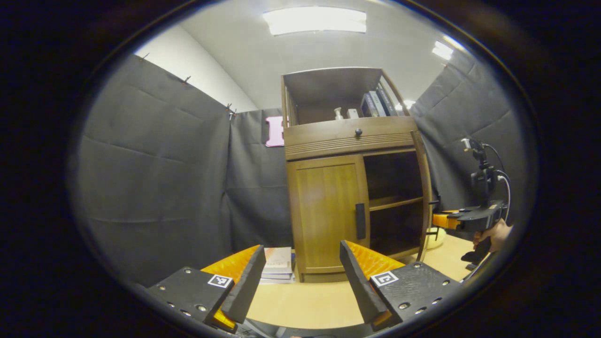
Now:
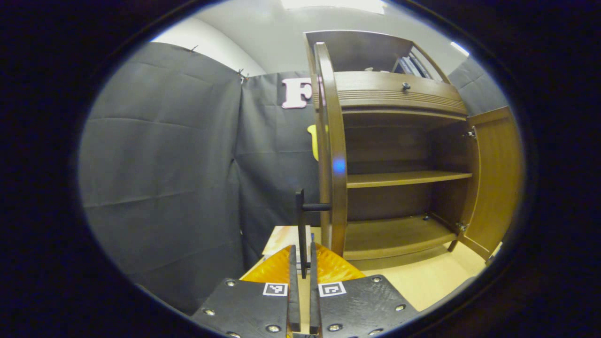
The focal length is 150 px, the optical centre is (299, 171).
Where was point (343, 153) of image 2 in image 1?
moved
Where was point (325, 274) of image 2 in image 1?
on the gripper
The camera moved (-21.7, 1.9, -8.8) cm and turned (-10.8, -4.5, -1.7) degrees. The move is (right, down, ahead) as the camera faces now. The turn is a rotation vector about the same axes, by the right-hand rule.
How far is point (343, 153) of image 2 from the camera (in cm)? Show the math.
Same point in image 1: it moved, so can't triangulate
Estimated depth ≈ 13.3 cm
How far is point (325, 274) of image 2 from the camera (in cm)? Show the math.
Same point in image 1: it moves with the camera, so can't triangulate
Estimated depth ≈ 7.6 cm
